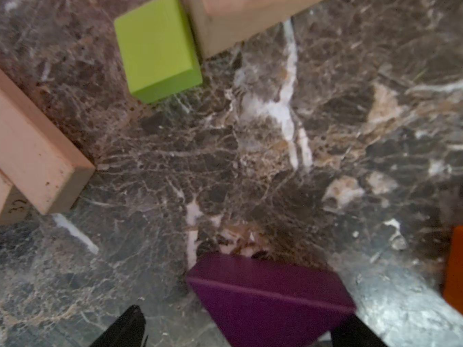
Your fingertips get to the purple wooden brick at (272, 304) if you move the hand 12 mm right, 22 mm up and 11 mm back.
